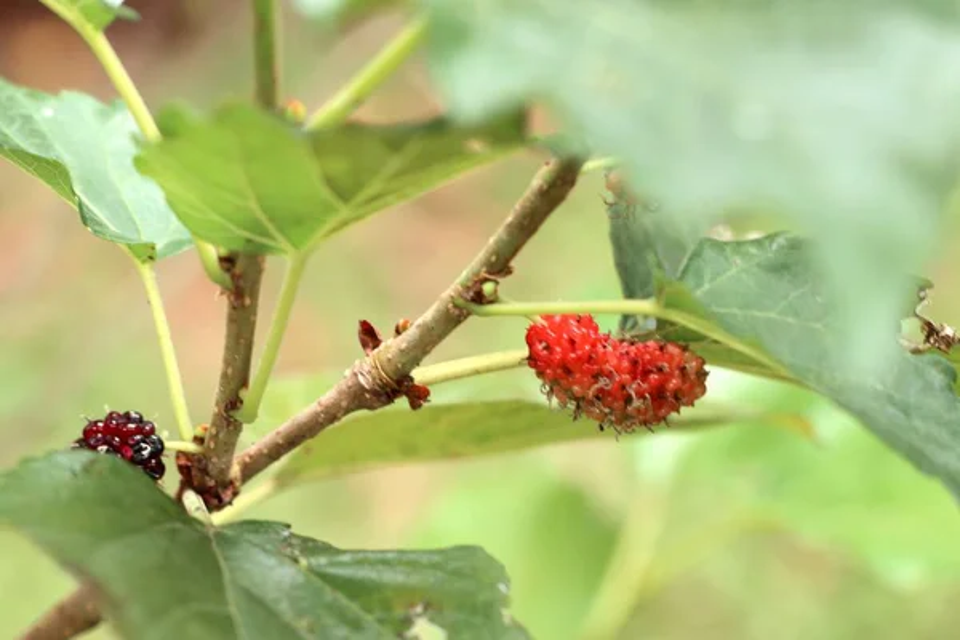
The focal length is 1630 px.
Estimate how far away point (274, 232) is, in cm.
19.6
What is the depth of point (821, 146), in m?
0.15
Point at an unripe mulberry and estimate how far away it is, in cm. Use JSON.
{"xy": [613, 373], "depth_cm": 21.6}
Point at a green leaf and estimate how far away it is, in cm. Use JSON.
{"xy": [455, 434], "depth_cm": 25.7}
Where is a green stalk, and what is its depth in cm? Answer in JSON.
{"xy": [629, 311], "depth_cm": 20.5}
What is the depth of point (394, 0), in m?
0.17
